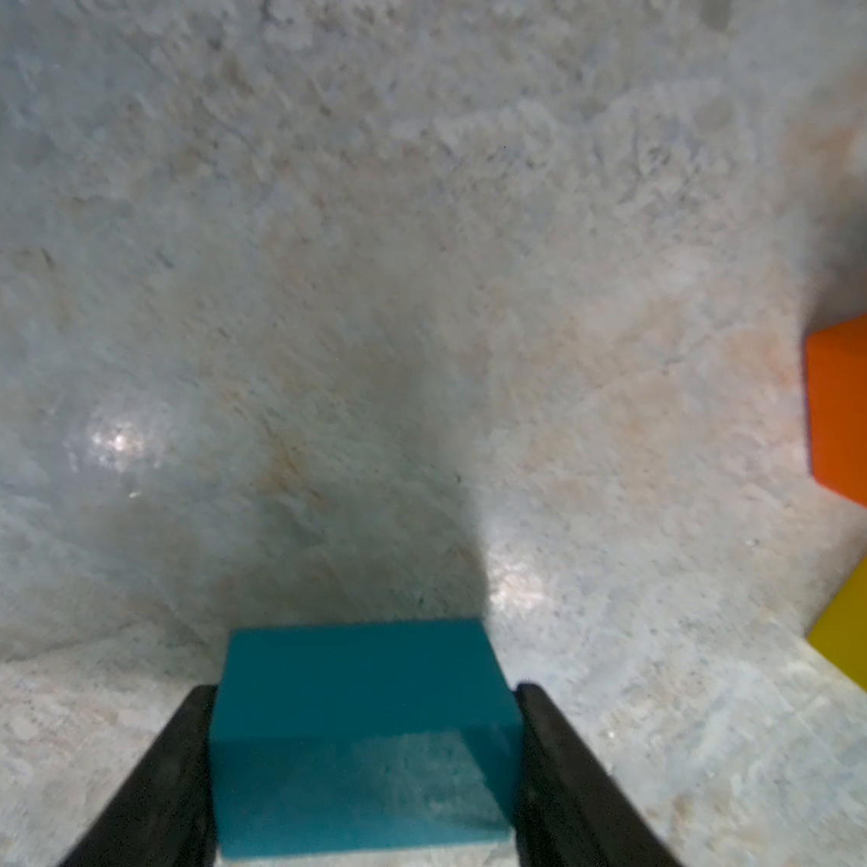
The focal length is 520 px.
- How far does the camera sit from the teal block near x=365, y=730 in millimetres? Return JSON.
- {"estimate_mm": 77}
